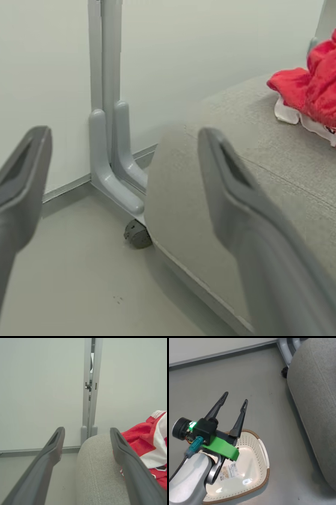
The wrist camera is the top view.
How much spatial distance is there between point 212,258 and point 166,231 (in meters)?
0.093

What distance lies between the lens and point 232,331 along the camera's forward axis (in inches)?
25.10

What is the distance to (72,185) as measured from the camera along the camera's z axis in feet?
2.561

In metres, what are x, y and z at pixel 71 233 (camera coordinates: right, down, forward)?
(-0.198, 0.134, 0.762)

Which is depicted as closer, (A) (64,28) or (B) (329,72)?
(B) (329,72)

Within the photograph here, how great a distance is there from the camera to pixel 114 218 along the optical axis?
80.9cm

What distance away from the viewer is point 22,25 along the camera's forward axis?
0.536 metres

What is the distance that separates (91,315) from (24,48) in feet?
1.476

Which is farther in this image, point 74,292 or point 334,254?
point 74,292

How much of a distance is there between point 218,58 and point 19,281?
702mm

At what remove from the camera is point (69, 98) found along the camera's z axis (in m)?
0.672

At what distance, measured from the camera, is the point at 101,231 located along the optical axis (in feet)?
2.548

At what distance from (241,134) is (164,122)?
43.6cm

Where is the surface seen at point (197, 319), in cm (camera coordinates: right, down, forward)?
(4.5, 24.5, 64.8)

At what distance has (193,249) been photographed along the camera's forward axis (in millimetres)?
549

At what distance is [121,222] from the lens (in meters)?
0.801

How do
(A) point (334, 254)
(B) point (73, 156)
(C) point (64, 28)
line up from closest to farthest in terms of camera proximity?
(A) point (334, 254)
(C) point (64, 28)
(B) point (73, 156)

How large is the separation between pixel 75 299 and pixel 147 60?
0.485 m

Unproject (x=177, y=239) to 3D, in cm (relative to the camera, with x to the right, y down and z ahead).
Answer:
(1.3, 10.5, 57.2)

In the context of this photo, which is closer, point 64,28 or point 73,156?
point 64,28

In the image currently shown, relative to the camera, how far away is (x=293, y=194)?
0.433 meters

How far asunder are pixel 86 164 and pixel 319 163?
1.586 ft

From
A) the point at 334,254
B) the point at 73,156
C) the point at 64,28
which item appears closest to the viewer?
the point at 334,254
